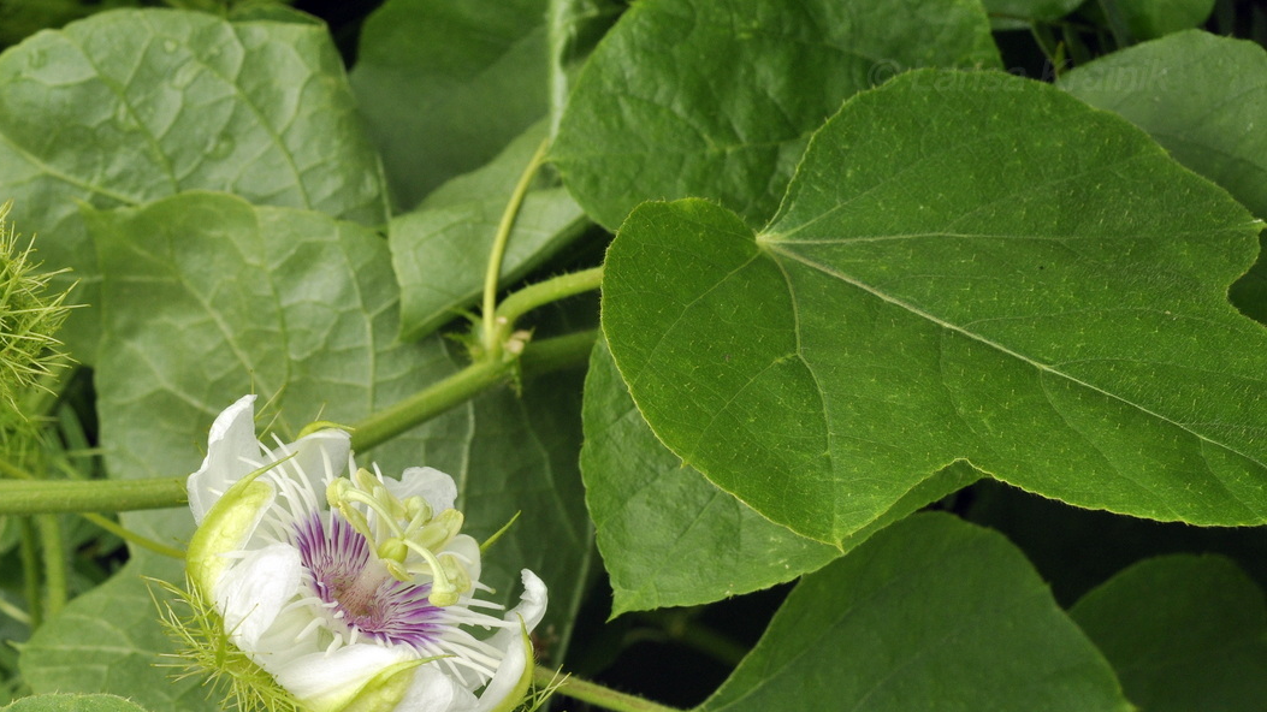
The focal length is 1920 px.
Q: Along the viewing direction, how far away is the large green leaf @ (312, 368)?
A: 26.0 cm
